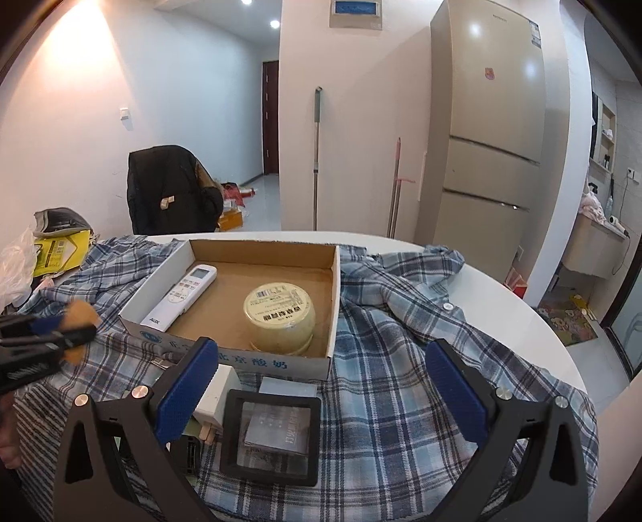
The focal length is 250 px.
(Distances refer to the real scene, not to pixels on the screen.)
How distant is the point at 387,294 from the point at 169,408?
0.819 feet

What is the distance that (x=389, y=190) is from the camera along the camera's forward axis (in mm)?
1482

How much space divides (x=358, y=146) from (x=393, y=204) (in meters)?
0.437

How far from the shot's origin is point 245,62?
2668 mm

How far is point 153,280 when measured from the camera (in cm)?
27.2

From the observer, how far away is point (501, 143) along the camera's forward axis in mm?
772

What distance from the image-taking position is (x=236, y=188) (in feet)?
8.752

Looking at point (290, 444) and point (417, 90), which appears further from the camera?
point (417, 90)

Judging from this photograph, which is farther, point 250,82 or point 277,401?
point 250,82

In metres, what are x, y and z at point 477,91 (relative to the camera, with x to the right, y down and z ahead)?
(0.674, -0.755, 0.685)

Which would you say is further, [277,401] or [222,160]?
[222,160]

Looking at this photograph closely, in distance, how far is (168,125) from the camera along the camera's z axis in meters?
1.743

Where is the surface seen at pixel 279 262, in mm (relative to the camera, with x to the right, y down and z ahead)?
(-59, -8, 358)

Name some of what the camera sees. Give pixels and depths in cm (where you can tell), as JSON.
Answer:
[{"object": "white plug", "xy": [215, 392], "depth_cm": 15.2}, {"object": "round yellow tub", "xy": [279, 319], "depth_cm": 21.3}, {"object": "plaid cloth", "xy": [401, 361], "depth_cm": 22.3}, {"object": "cardboard box", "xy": [333, 281]}, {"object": "white remote", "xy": [181, 295], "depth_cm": 27.7}, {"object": "round counter", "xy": [522, 321], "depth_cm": 27.0}]

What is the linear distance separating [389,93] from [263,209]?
6.399 feet

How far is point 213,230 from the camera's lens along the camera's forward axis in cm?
150.1

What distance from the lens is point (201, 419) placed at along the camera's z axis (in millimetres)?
140

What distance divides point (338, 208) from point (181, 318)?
1.449 meters
